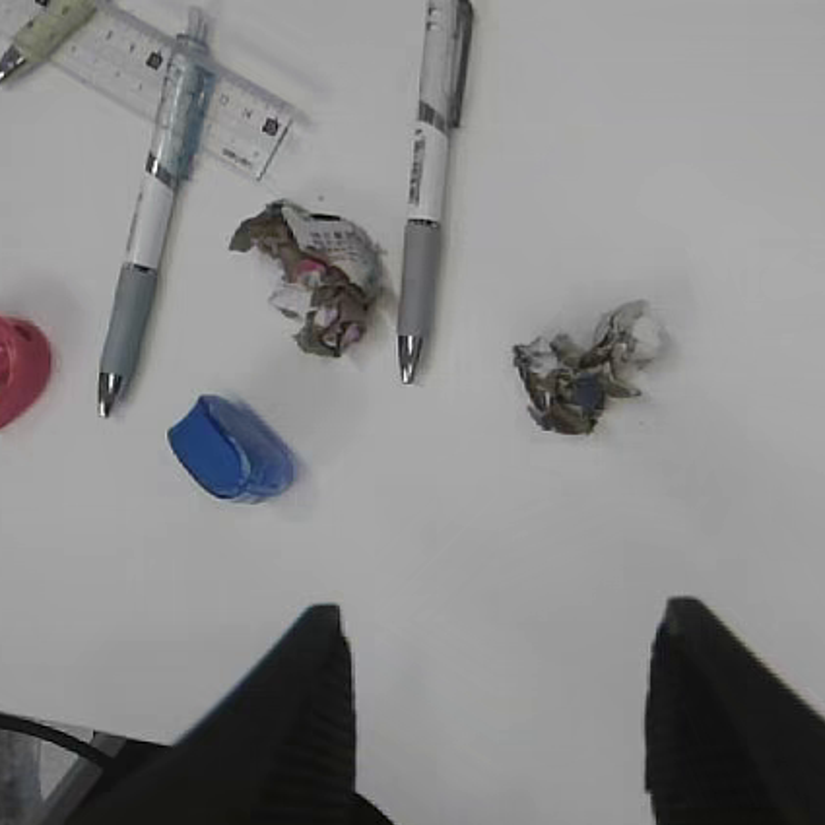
Operator: Swinging the camera right or left: which one points it more away from the blue pencil sharpener at column 224, row 445?
Options: left | right
Robot: right
Operator: Looking through the camera, which side of the blue pencil sharpener at column 224, row 445 does the pen at column 428, row 189 sit on, left or right?
Options: right | left
Robot: right
